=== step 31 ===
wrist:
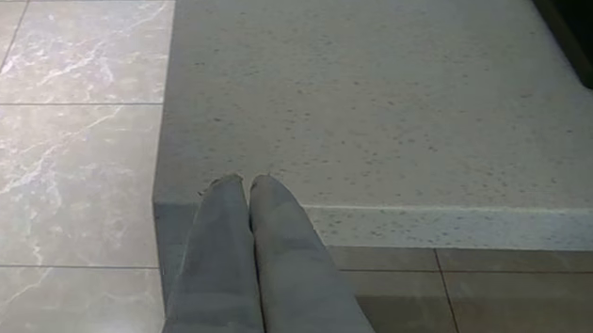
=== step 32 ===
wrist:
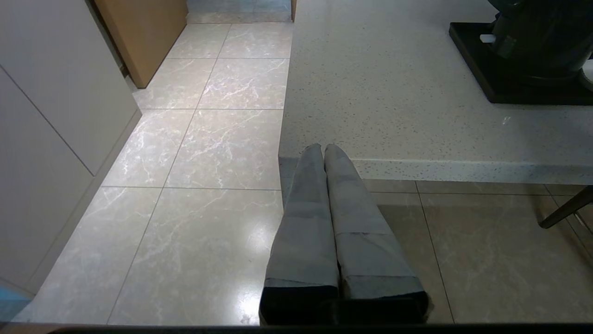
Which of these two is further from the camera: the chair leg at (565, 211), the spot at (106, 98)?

The spot at (106, 98).

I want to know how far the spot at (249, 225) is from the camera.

50.0 in.

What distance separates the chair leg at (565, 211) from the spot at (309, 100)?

48.0 in.

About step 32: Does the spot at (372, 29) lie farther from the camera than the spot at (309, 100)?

Yes.

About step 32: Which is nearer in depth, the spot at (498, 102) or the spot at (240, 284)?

The spot at (498, 102).

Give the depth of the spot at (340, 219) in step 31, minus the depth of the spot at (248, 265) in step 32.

-30.5 in.

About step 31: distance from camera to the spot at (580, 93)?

19.3 in.

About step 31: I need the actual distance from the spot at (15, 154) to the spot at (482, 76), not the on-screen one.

55.0 in.

